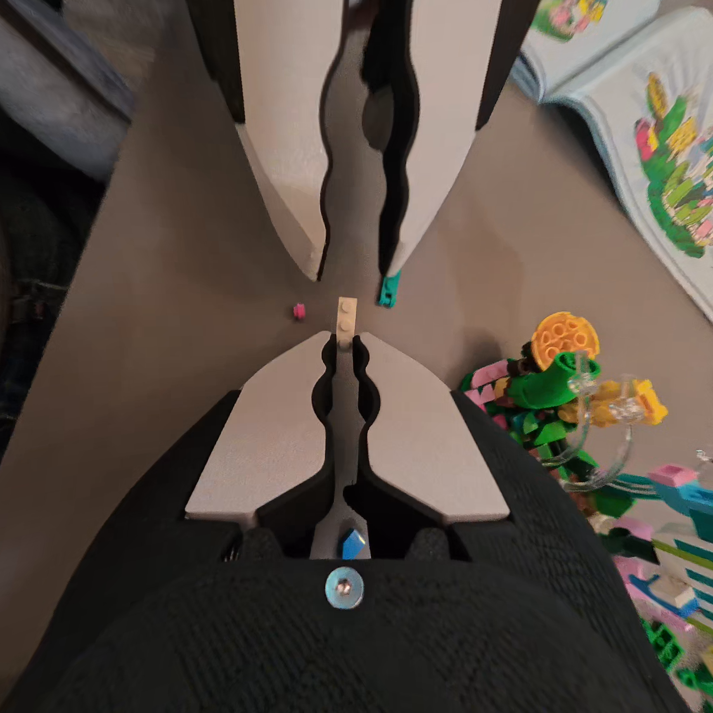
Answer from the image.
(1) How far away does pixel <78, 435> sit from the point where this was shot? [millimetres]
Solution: It's 138 millimetres away.
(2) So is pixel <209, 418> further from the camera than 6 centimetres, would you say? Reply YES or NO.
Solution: YES.
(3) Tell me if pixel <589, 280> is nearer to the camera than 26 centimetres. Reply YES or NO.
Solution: YES.
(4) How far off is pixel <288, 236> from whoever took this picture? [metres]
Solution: Maybe 0.117 metres.
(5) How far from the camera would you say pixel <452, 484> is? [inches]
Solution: Pixel <452, 484> sits about 2.8 inches away.
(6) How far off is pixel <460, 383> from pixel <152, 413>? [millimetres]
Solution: Around 149 millimetres, point to point.
